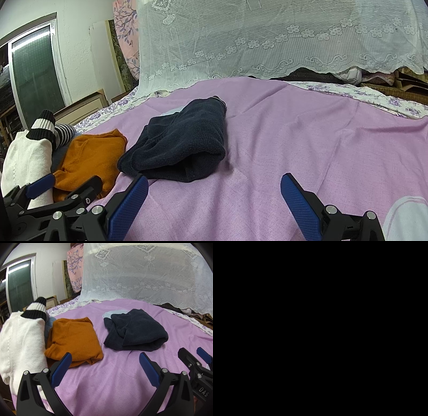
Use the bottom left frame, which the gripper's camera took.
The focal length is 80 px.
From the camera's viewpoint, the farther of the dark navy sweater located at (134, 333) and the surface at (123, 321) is the surface at (123, 321).
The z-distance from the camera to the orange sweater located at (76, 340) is 21 cm.
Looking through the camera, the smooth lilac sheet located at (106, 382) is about 15 cm away.
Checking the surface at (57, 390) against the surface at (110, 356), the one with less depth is the surface at (57, 390).
